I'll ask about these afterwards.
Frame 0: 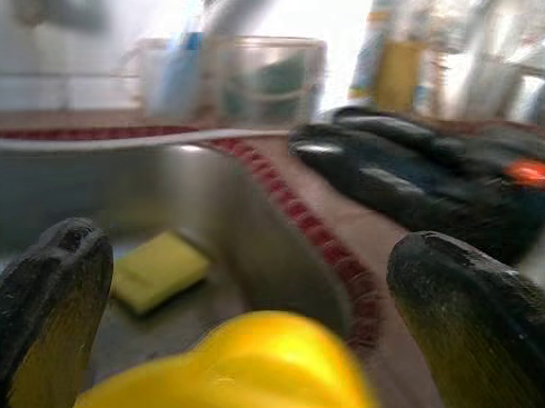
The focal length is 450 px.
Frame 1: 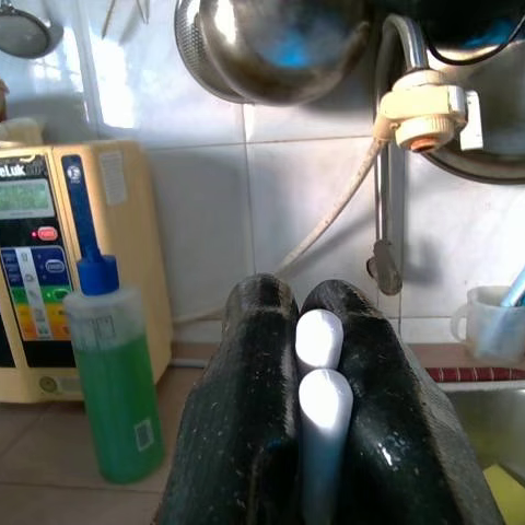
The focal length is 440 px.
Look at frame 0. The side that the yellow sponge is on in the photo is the left.
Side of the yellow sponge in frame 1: right.
